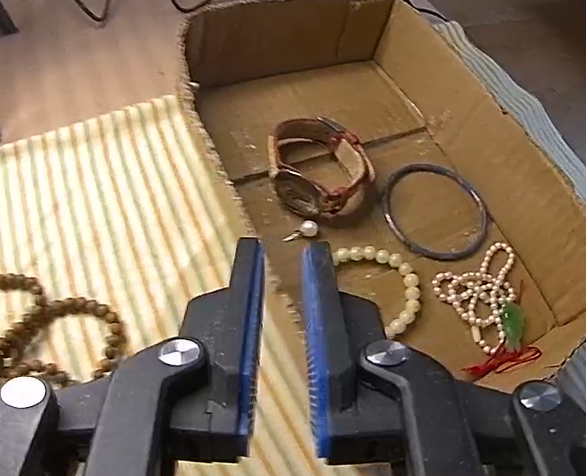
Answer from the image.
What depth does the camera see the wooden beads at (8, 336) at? 8.2 inches
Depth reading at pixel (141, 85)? 12.7 inches
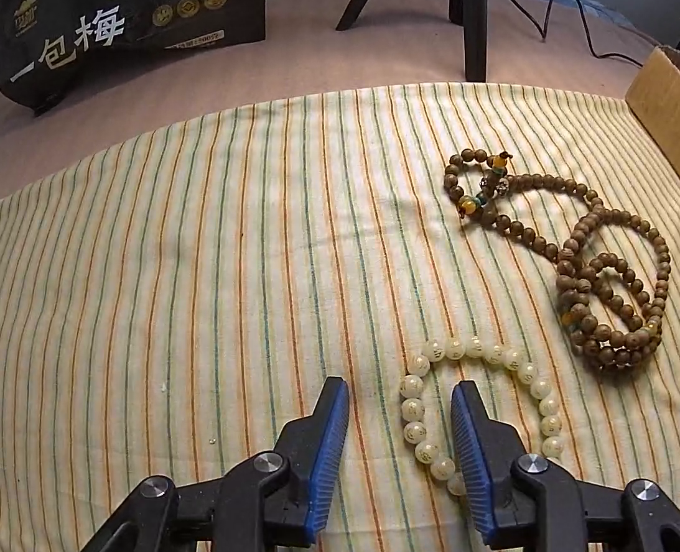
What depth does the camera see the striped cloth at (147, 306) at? 5.5 inches
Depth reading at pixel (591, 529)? 2.1 inches
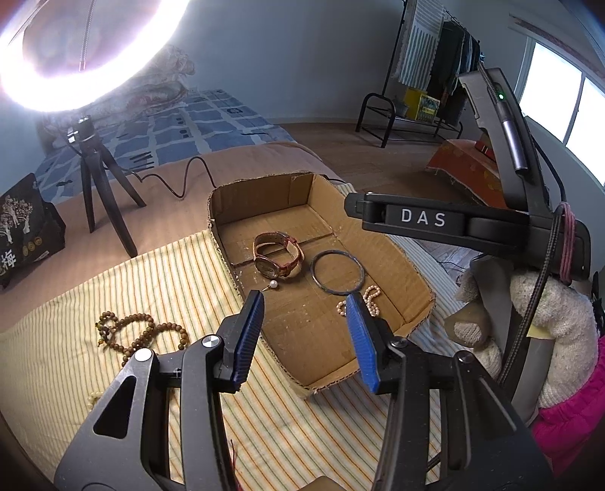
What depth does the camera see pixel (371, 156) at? 57.4 inches
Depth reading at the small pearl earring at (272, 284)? 10.3 inches
